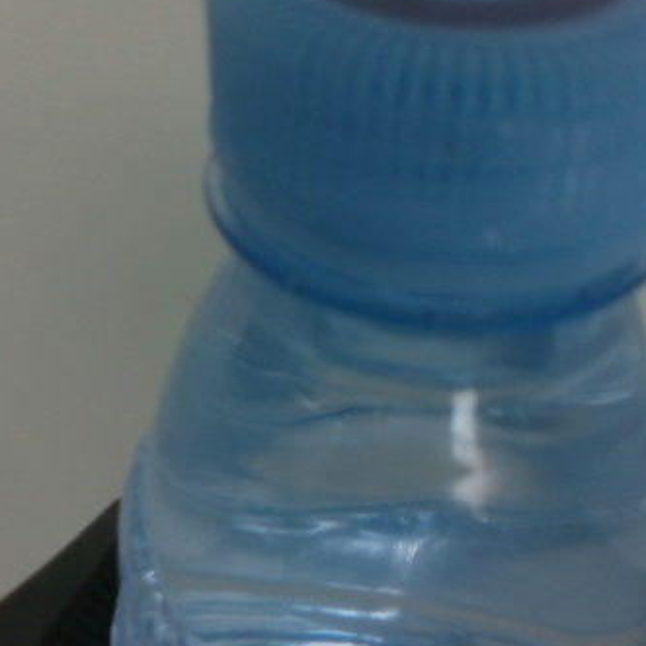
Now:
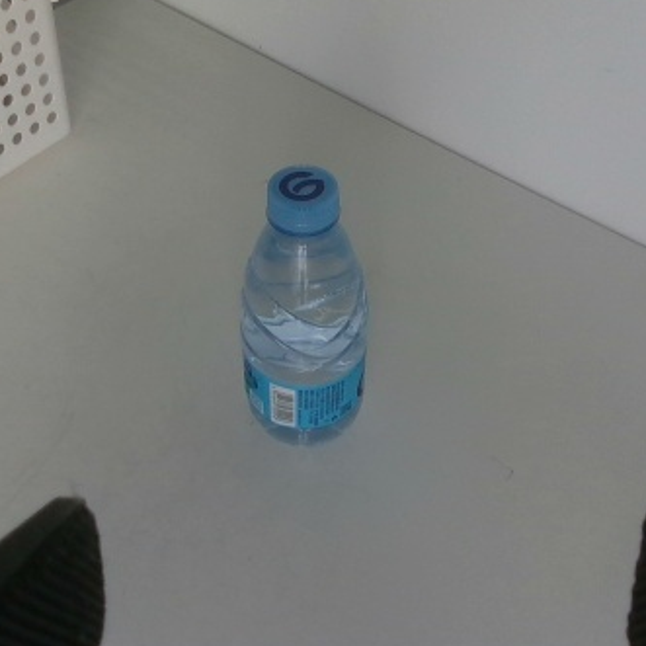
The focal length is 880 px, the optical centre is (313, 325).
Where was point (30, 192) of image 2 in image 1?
out of view
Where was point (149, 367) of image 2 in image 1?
out of view
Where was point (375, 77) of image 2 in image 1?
out of view
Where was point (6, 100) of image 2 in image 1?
out of view
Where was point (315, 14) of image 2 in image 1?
out of view
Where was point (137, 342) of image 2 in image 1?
out of view
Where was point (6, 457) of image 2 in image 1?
out of view
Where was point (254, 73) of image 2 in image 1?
out of view
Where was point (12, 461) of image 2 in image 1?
out of view
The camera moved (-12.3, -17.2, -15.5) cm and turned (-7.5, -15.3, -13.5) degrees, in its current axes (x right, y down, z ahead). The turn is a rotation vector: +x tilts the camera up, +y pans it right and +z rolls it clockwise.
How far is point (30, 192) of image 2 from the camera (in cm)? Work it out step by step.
Same point in image 1: out of view, so can't triangulate
Depth by eye ≈ 61.4 cm
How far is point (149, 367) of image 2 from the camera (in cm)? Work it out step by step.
Same point in image 1: out of view, so can't triangulate
Depth by eye ≈ 51.6 cm
